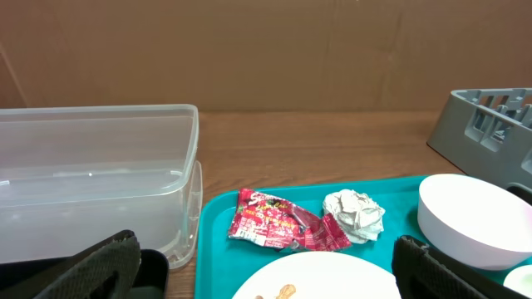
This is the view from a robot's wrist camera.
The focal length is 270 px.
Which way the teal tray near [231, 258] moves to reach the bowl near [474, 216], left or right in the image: right.
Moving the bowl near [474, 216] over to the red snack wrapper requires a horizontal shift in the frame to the left.
